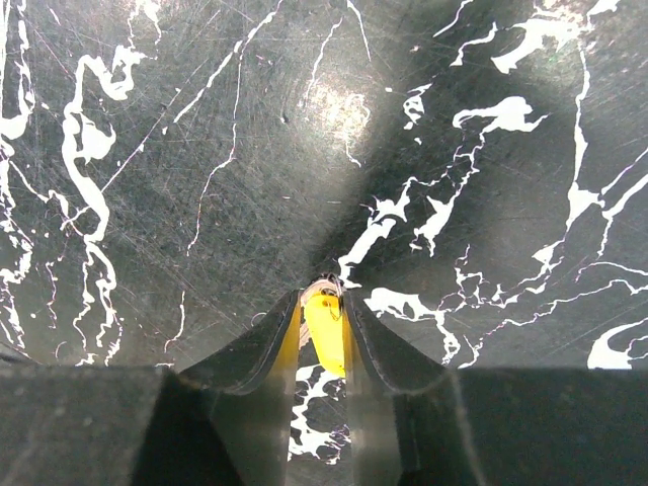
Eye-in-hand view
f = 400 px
Q1. Distance of the spot at (206, 74) from the lens? Use m. Format: JSON
A1. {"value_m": 0.130}

Q2. farther from camera: the spot at (74, 361) than the spot at (554, 321)? Format: JSON
A2. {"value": true}

Q3. Pick the nearer of the spot at (288, 187) and the spot at (321, 441). Format: JSON
A3. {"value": "spot at (288, 187)"}

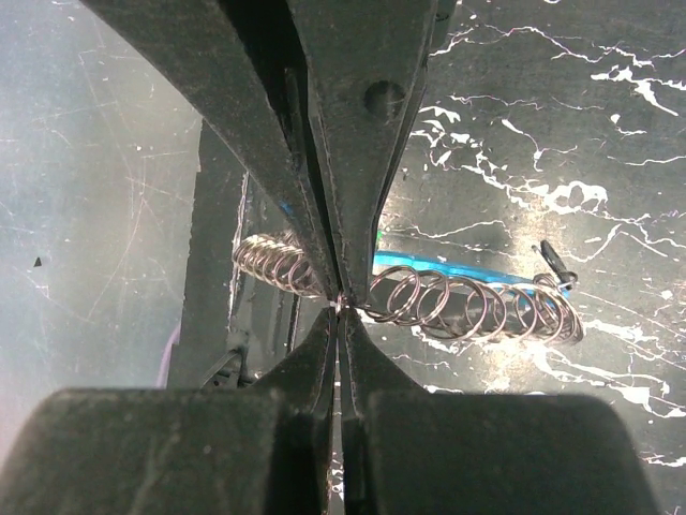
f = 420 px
Q4. Distance of the spot at (36, 386) from the lens? Use m. Format: JSON
A4. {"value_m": 0.502}

Q5. farther from camera: the spot at (181, 103) than the spot at (482, 32)? Format: JSON
A5. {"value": true}

Q6. Pick the nearer of the spot at (53, 305) and the spot at (508, 357). Format: JSON
A6. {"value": "spot at (508, 357)"}

